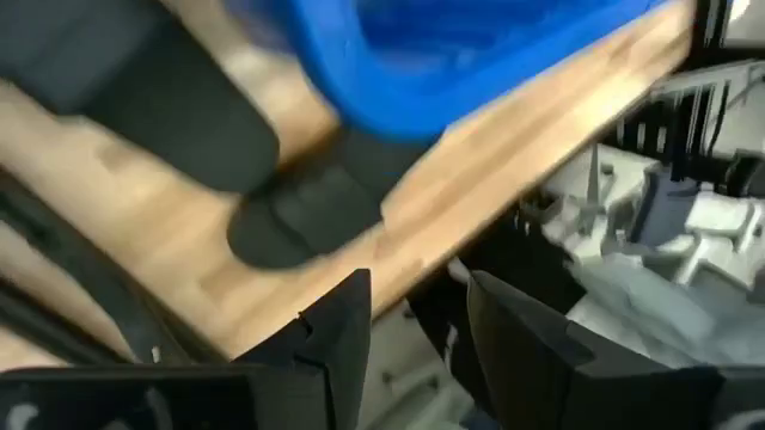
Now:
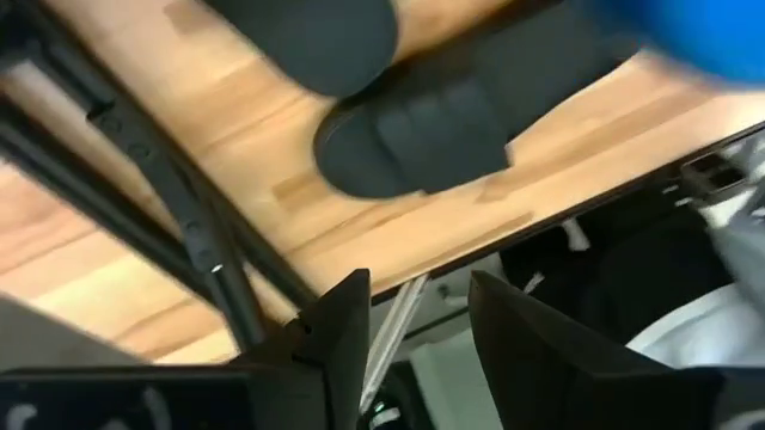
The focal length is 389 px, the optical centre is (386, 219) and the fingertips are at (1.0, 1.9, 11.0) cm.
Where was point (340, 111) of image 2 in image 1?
[245, 205]
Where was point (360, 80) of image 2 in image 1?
[256, 178]
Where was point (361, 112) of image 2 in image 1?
[262, 203]
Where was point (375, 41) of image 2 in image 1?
[263, 150]
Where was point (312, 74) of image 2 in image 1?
[218, 178]
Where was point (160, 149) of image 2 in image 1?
[98, 262]
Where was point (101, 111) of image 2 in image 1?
[41, 235]
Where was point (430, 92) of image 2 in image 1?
[311, 178]
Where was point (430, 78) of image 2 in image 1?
[309, 169]
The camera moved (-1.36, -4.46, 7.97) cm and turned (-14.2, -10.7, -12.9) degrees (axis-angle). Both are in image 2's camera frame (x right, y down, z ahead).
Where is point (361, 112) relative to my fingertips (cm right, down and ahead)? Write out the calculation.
In image 1: (262, 203)
Lens distortion: small
Corrected for the turn = (262, 203) rotated by (14.2, 10.7, 12.9) degrees = (352, 87)
Shift in y = 87 - 112 = -25 px
Pixels from centre = 87 - 219 = -132 px
Depth = (focal length * move down - pixels from centre * move ahead) / shift = (389 * (-4.46) - (-132) * 7.97) / (-25) = (-1734.94 - (-1052.04)) / (-25) = -682.9 / (-25) = 27.3 cm
Right of the camera = (x - centre x) * depth / focal length = (361 - 386) * 27.3 / 389 = -1.8 cm
Down from the camera = (y - centre y) * depth / focal length = (112 - 219) * 27.3 / 389 = -7.5 cm
Offset = (right, down, depth) - fingertips = (-1.8, -7.5, 27.3) - (1.0, 1.9, 11.0) = (-2.8, -9.4, 16.3) cm
Between the fingers? no
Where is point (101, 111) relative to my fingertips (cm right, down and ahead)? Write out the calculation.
In image 1: (41, 235)
Lens distortion: small
Corrected for the turn = (41, 235) rotated by (14.2, 10.7, 12.9) degrees = (157, 79)
Shift in x = 157 - 101 = 56 px
Pixels from centre = 157 - 386 = -229 px
Depth = (focal length * move right - pixels from centre * move ahead) / shift = (389 * (-1.36) - (-229) * 7.97) / 56 = (-529.04 - (-1825.13)) / 56 = 1296.09 / 56 = 23.1 cm
Right of the camera ~ -17.2 cm
Down from the camera ~ -6.5 cm
Offset = (right, down, depth) - fingertips = (-17.2, -6.5, 23.1) - (1.0, 1.9, 11.0) = (-18.2, -8.4, 12.1) cm
Between the fingers? no
